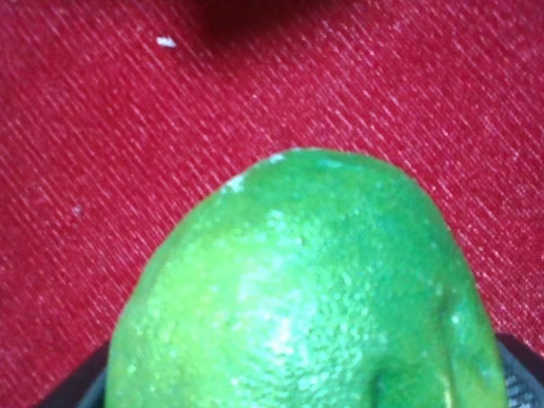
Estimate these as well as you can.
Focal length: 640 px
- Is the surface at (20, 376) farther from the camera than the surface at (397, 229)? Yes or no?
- Yes.
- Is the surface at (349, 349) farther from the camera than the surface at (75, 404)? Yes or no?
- No.
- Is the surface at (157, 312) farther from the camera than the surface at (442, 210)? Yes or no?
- No.
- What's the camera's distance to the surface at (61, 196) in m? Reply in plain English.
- It's roughly 0.149 meters from the lens.
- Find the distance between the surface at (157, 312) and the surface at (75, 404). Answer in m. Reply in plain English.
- About 0.032 meters apart.
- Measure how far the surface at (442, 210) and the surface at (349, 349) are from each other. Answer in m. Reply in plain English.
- 0.067 meters or so.
